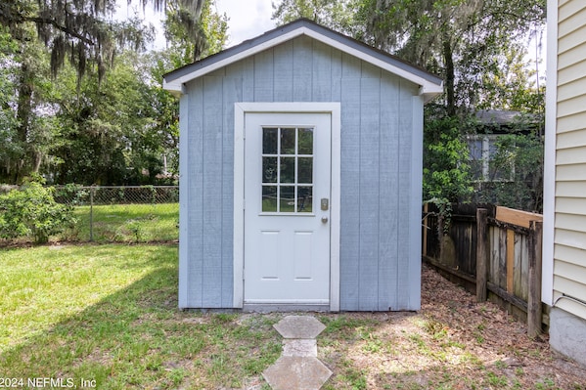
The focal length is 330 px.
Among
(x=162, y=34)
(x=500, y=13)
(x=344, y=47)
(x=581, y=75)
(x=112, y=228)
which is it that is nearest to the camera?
(x=581, y=75)

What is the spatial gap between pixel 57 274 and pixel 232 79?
3784 mm

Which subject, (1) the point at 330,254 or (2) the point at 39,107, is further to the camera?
(2) the point at 39,107

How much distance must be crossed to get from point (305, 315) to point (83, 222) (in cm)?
653

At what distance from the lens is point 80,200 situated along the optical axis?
23.0 ft

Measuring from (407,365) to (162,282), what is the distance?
3217 millimetres

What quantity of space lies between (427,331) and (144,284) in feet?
11.1

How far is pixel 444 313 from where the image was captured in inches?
131

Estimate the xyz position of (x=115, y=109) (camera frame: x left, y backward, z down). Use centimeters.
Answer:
(879, -1657, -423)

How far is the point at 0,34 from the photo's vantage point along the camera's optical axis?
22.2 feet

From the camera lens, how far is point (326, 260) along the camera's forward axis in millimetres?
3348

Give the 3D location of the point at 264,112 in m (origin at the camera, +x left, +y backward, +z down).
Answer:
(0.28, -3.30, -0.82)

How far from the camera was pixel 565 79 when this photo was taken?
96.1 inches

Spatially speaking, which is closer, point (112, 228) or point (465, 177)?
point (465, 177)

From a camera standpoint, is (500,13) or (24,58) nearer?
(500,13)

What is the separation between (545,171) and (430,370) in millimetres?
1834

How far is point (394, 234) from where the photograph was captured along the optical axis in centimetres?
330

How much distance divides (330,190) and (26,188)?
6518 millimetres

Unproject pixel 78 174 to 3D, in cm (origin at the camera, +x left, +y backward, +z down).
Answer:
(1076, -1682, -103)

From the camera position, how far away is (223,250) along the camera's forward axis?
11.1ft

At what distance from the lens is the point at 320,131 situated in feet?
10.8

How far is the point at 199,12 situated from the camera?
7250 mm

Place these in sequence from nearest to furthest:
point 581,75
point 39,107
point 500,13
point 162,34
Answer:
point 581,75 → point 500,13 → point 162,34 → point 39,107
